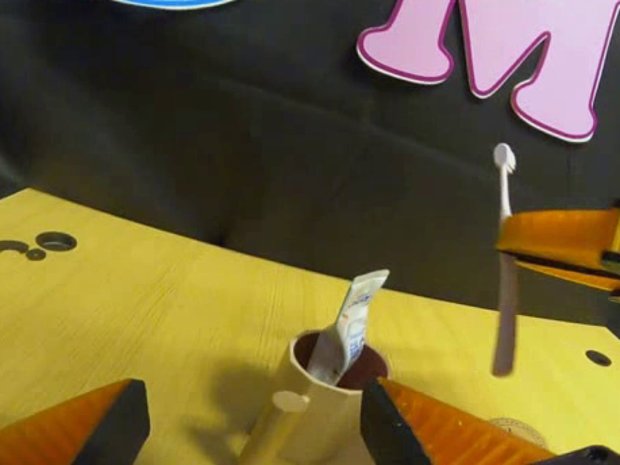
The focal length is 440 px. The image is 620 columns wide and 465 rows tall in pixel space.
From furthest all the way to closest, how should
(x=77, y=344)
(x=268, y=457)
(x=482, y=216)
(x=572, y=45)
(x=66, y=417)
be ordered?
(x=482, y=216)
(x=572, y=45)
(x=77, y=344)
(x=268, y=457)
(x=66, y=417)

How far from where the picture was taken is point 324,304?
0.547m

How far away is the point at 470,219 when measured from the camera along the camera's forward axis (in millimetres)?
573

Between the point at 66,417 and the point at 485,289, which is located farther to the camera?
the point at 485,289

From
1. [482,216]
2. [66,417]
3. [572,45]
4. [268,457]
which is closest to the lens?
[66,417]

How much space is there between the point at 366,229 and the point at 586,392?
422 mm

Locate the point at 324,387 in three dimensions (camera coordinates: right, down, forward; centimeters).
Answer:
(1.1, 10.9, 25.3)

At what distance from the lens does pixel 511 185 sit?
542 mm

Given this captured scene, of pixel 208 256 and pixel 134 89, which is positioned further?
pixel 208 256

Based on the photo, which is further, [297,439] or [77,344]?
[77,344]

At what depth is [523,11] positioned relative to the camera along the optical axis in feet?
1.351

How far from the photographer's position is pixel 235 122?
0.498 metres

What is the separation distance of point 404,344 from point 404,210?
19.6 cm

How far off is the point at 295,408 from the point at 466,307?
0.503 meters

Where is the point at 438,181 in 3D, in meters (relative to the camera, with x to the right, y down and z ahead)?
(0.167, -0.071, 0.539)

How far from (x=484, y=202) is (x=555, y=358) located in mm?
299

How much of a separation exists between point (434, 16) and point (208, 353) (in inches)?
18.55

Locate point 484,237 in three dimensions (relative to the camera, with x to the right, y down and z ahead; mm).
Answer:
(252, 11, 590)

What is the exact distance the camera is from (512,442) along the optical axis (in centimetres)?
10.2

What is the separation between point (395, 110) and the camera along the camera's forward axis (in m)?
0.487

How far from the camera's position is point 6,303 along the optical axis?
334 millimetres

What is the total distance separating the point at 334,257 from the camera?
2.003ft

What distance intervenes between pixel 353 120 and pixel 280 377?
347 millimetres
